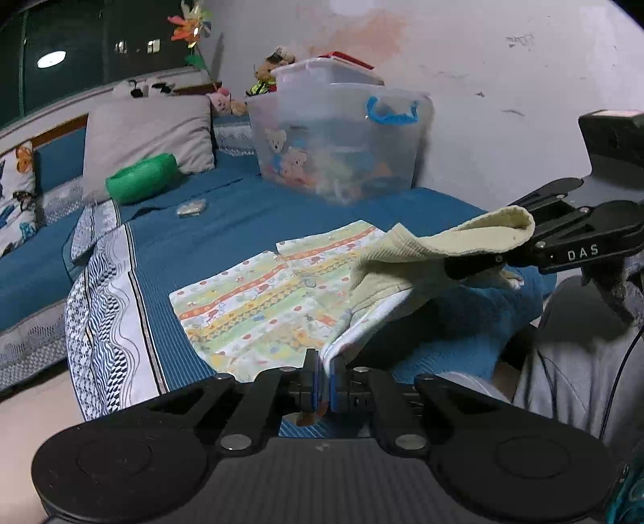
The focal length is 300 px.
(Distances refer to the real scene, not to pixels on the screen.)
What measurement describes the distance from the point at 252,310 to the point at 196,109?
1.196m

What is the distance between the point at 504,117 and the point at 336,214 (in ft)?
1.418

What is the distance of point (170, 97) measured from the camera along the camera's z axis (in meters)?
1.045

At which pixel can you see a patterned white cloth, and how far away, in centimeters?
(109,306), 36.4 centimeters

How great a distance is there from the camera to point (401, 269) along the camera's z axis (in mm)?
167

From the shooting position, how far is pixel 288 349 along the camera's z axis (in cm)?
28.9

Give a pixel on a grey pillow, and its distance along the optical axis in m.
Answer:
(145, 137), 0.941 m

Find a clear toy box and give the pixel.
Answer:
(338, 149)

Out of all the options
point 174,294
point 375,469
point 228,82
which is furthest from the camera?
point 228,82

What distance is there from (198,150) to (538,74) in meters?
1.166

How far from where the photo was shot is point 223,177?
89.7 centimetres

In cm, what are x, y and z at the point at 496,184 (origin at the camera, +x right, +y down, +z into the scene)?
(38.7, -22.3, 56.6)

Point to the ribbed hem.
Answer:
(443, 242)

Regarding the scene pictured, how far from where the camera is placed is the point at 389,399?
8.2 centimetres

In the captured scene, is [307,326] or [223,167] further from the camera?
[223,167]

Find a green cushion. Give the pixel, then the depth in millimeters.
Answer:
(141, 177), 754 millimeters

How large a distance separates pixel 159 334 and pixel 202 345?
0.074 m

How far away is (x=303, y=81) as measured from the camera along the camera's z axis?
549 mm

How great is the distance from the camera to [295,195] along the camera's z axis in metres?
0.662

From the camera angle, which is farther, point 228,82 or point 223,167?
point 228,82

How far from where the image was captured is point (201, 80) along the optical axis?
1483 millimetres

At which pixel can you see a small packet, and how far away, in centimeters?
[192, 208], 62.0 centimeters

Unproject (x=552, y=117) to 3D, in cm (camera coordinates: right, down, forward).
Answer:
(45.7, -33.2, 39.5)
